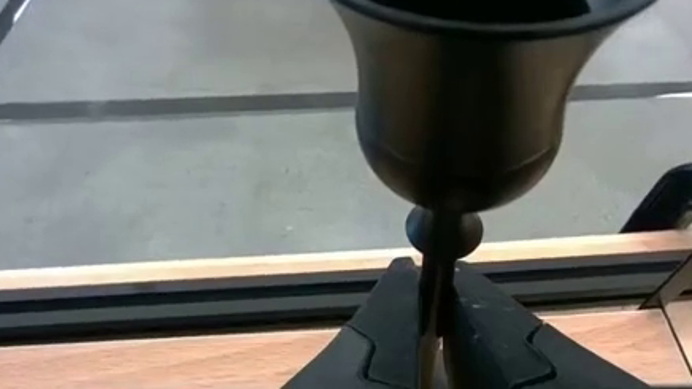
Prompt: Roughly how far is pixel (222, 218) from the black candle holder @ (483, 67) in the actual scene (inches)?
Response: 52.0

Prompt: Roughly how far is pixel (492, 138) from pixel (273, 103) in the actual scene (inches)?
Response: 62.3

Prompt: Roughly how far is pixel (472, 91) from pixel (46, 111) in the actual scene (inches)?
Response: 71.7

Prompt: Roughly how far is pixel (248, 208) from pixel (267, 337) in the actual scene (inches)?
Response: 46.2

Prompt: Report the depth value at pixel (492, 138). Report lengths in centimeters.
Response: 7.4

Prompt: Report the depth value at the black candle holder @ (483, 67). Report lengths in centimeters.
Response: 6.4

